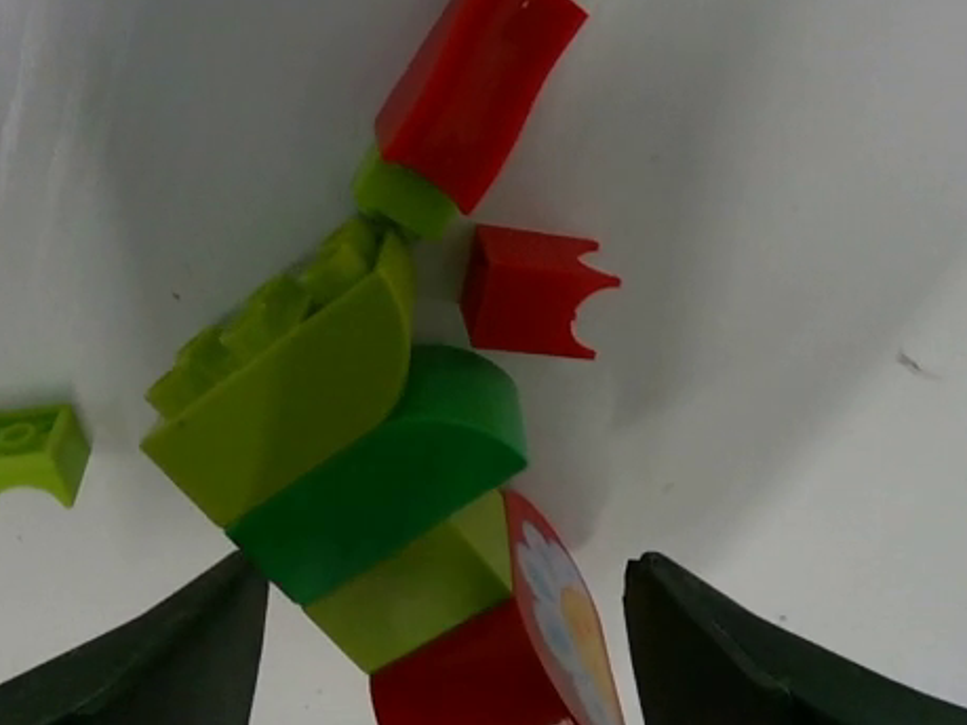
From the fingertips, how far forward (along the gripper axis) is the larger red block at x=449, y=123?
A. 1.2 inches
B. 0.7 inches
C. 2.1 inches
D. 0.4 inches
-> A. 1.2 inches
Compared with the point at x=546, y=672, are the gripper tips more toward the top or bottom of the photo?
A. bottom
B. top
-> B. top
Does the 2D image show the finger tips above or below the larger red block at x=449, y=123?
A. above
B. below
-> B. below
